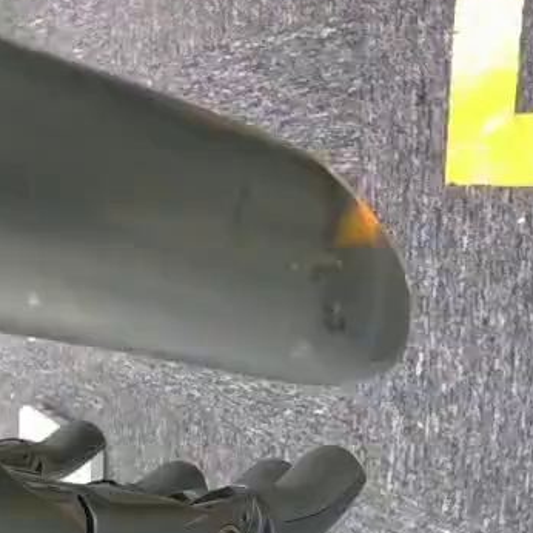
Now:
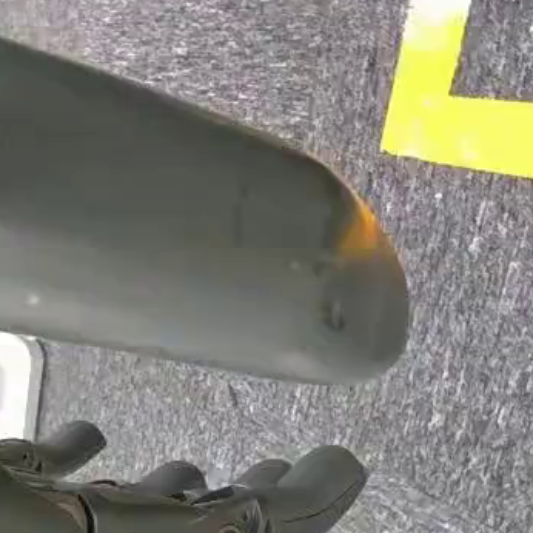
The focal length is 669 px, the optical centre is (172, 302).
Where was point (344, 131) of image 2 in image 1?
[401, 170]
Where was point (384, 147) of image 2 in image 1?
[449, 179]
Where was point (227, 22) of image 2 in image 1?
[258, 82]
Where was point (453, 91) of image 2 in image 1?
[519, 109]
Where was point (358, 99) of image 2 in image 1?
[411, 134]
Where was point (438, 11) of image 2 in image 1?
[486, 31]
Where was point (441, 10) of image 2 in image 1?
[490, 29]
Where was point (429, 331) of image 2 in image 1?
out of view
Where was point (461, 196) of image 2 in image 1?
out of view
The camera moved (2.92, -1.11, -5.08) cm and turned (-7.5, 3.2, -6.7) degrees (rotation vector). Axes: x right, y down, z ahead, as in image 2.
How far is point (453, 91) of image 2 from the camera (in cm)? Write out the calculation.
In image 1: (519, 109)
Lens distortion: small
Corrected for the turn = (519, 109) rotated by (7.5, -3.2, 6.7) degrees = (512, 58)
Disparity in x = 512 - 453 = 59 px
Pixels from centre = 512 - 172 = 340 px
Depth = (focal length · move right - pixels from centre · move ahead) / disparity = (669 · 2.92 - 340 · (-5.08)) / 59 = (1953.48 - (-1727.2)) / 59 = 3680.68 / 59 = 62.4 cm
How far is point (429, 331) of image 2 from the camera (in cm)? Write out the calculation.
In image 1: out of view, so can't triangulate
Depth by eye ≈ 64.9 cm
